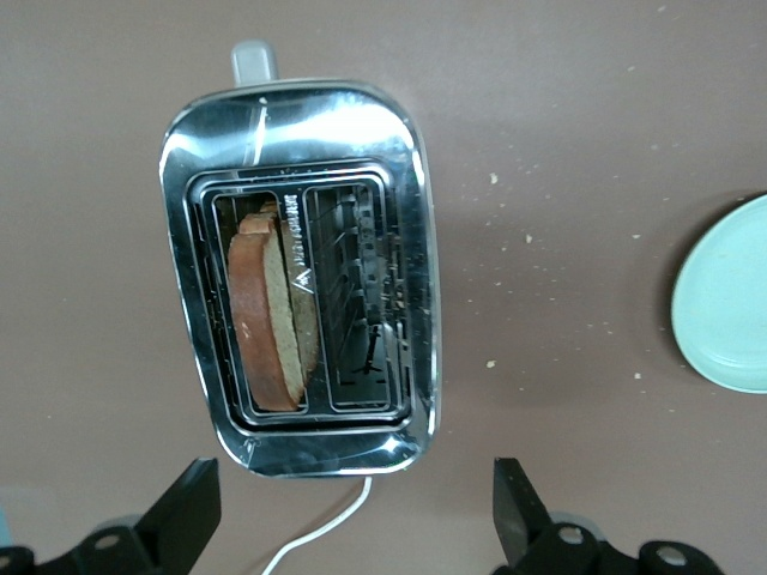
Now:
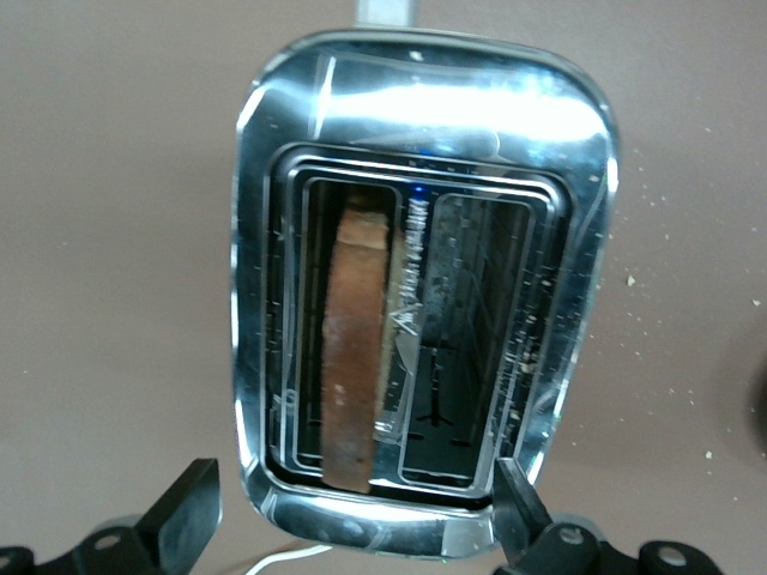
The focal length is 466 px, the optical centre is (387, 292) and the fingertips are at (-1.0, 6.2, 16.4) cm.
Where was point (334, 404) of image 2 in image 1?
[244, 338]
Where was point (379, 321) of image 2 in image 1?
[263, 277]
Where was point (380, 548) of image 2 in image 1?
[332, 469]
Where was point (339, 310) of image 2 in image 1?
[235, 273]
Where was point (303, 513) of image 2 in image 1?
[269, 454]
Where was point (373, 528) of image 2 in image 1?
[323, 456]
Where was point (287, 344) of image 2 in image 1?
[225, 320]
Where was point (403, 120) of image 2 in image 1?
[264, 143]
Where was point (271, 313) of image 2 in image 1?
[210, 299]
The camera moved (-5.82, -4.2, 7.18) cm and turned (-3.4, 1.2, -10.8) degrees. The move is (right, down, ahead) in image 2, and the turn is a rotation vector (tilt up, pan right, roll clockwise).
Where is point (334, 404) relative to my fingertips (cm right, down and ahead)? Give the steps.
Match in image 1: (244, 338)
Lens distortion: small
Corrected for the turn = (244, 338) rotated by (3.4, -1.2, 10.8) degrees = (230, 282)
Parallax in y = 282 − 404 = -122 px
Pixels from centre = 282 − 292 = -10 px
Depth = (focal length × move down − pixels from centre × move ahead) / parallax = (466 × (-4.2) − (-10) × 7.18) / (-122) = (-1957.2 − (-71.8)) / (-122) = -1885.4 / (-122) = 15.5 cm
Right of the camera = (x − centre x) × depth / focal length = (334 − 387) × 15.5 / 466 = -1.8 cm
Down from the camera = (y − centre y) × depth / focal length = (404 − 292) × 15.5 / 466 = 3.7 cm
Offset = (right, down, depth) − fingertips = (-1.8, 3.7, 15.5) − (-1.0, 6.2, 16.4) = (-0.8, -2.5, -0.9) cm
If I closed now, would that point be between the fingertips? no
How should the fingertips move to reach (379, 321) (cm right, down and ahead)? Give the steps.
Match in image 1: (263, 277)
Lens distortion: small
Corrected for the turn = (263, 277) rotated by (3.4, -1.2, 10.8) degrees = (260, 225)
Parallax in x = 260 − 379 = -119 px
Pixels from centre = 260 − 387 = -127 px
Depth = (focal length × move right − pixels from centre × move ahead) / parallax = (466 × (-5.82) − (-127) × 7.18) / (-119) = (-2712.12 − (-911.86)) / (-119) = -1800.26 / (-119) = 15.1 cm
Right of the camera = (x − centre x) × depth / focal length = (379 − 387) × 15.1 / 466 = -0.3 cm
Down from the camera = (y − centre y) × depth / focal length = (321 − 292) × 15.1 / 466 = 0.9 cm
Offset = (right, down, depth) − fingertips = (-0.3, 0.9, 15.1) − (-1.0, 6.2, 16.4) = (0.7, -5.3, -1.3) cm
If I closed now, would that point be between the fingertips? no
